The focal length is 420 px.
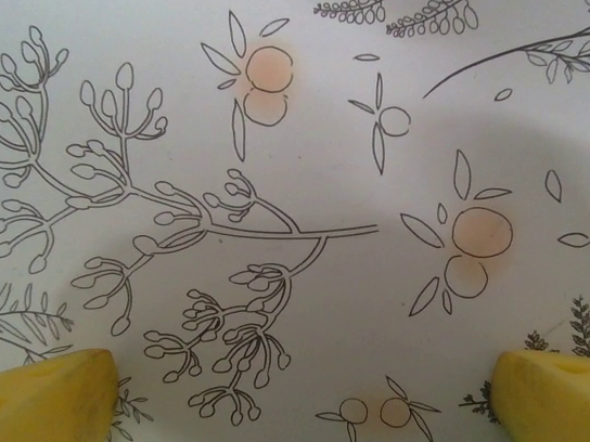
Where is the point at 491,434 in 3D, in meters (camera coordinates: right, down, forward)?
(0.043, 0.047, 0.090)

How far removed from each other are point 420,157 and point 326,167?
0.066 ft

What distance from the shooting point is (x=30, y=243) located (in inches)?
3.95

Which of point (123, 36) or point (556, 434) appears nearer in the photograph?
point (556, 434)

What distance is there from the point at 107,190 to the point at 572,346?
10.8cm

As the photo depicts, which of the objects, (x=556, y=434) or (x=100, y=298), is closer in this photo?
(x=556, y=434)

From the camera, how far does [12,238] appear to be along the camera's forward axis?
10.1cm

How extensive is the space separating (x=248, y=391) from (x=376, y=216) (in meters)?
0.048

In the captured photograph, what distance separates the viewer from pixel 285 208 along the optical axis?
0.305 feet

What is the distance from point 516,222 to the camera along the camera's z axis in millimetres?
87

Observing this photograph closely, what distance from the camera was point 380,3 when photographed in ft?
0.292

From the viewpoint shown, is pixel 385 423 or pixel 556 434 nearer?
pixel 556 434

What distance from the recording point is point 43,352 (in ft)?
0.331

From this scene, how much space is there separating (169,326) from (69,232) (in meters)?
0.031

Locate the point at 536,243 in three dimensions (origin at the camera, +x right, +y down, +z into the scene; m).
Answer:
(0.052, 0.005, 0.087)

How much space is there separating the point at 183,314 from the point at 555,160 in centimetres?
8.8

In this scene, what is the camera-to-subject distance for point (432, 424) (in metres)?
0.091

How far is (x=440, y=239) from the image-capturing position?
0.293ft

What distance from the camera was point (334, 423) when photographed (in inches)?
3.69

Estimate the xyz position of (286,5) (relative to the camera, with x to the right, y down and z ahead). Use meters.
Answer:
(-0.002, -0.047, 0.091)

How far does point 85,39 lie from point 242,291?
2.65 inches
